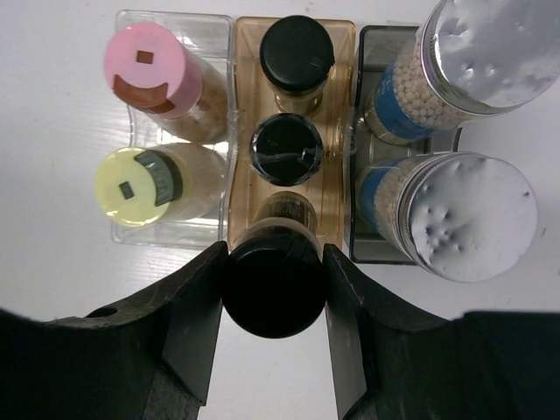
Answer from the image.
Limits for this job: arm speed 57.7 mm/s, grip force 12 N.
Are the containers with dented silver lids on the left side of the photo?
No, they're on the right.
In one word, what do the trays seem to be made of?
Plastic
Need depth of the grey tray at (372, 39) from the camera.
Roughly 23 cm.
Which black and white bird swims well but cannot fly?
A penguin
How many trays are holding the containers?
Three trays
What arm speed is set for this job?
57.7 mm/s
